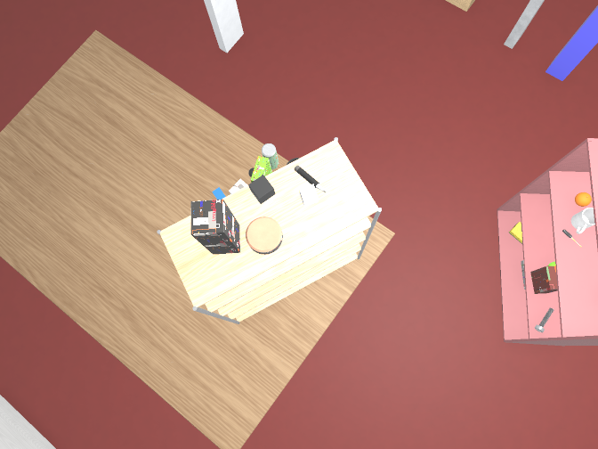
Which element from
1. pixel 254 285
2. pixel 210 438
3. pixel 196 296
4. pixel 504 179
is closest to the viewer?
pixel 196 296

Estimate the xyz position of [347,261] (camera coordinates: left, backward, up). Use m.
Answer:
(-0.174, -1.709, -0.133)

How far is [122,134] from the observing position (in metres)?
1.885

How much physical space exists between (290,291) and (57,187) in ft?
3.338

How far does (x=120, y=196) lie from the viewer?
1817 mm

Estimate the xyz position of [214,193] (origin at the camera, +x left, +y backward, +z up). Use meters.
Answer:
(0.321, -1.762, 0.116)

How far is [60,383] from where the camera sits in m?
2.510

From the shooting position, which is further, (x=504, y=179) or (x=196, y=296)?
(x=504, y=179)

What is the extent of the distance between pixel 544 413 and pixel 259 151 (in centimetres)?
192.1

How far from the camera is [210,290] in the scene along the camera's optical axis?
3.577ft

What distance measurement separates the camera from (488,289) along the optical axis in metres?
2.550

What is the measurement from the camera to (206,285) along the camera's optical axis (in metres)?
1.094

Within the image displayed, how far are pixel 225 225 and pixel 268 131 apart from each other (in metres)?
1.984

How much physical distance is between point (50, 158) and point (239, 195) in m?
1.143

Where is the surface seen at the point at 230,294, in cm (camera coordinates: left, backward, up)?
(18.3, -123.9, -18.4)

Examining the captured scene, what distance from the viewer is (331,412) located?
2423 millimetres

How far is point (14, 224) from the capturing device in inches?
71.06

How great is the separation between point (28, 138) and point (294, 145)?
1.418 metres

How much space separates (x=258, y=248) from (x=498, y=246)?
1.935 metres

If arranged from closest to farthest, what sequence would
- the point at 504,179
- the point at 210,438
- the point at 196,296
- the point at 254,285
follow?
the point at 196,296
the point at 254,285
the point at 210,438
the point at 504,179

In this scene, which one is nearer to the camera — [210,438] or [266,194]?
[266,194]

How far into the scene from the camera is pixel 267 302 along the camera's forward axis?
5.521 feet
